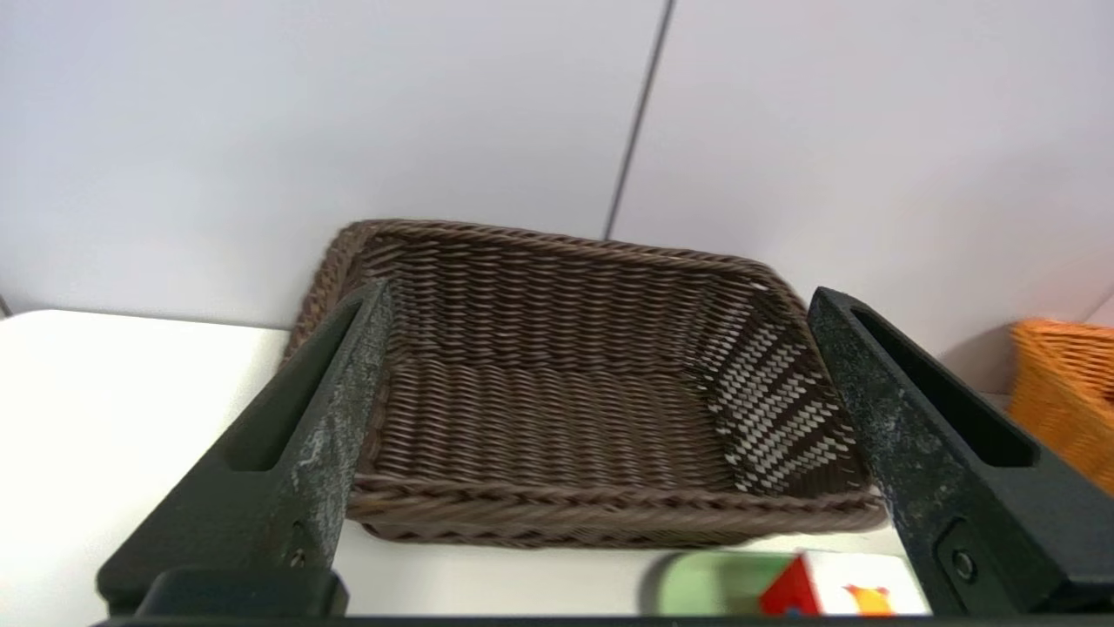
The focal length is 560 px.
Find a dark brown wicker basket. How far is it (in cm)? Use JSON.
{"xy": [609, 414], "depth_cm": 38.5}
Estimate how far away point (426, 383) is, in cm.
37.8
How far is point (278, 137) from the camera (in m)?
0.325
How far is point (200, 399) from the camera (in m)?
0.356
